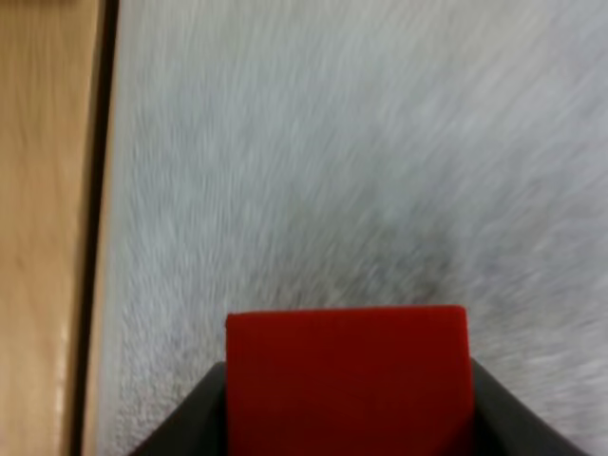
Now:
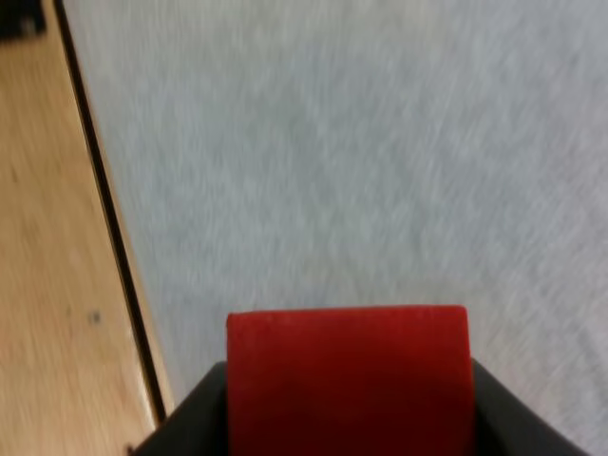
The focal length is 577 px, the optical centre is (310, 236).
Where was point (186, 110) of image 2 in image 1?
[261, 222]
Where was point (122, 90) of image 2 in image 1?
[167, 155]
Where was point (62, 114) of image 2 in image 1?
[55, 168]
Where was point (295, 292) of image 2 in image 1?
out of view
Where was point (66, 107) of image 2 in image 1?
[65, 158]
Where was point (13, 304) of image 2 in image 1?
out of view
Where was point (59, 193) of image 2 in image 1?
[3, 308]
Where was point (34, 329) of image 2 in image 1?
out of view
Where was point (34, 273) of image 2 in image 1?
out of view
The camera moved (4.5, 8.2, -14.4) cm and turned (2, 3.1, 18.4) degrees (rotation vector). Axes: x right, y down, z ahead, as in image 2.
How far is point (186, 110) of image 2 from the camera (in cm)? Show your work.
Same point in image 1: (261, 222)
Lens distortion: small
With the camera's turn undone = (261, 222) rotated by (-2, -3.1, -18.4) degrees = (231, 263)
Parallax in y = 263 - 110 = 153 px
Pixels from centre = 263 - 236 = 27 px
Depth = (focal length · move down - pixels from centre · move ahead) / parallax = (577 · 8.2 - 27 · (-14.4)) / 153 = (4731.4 - (-388.8)) / 153 = 5120.2 / 153 = 33.5 cm
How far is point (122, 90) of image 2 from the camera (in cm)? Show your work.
Same point in image 1: (167, 155)
Lens distortion: small
With the camera's turn undone = (167, 155) rotated by (-2, -3.1, -18.4) degrees = (119, 229)
Parallax in y = 229 - 90 = 139 px
Pixels from centre = 229 - 236 = -7 px
Depth = (focal length · move down - pixels from centre · move ahead) / parallax = (577 · 8.2 - (-7) · (-14.4)) / 139 = (4731.4 - 100.8) / 139 = 4630.6 / 139 = 33.3 cm
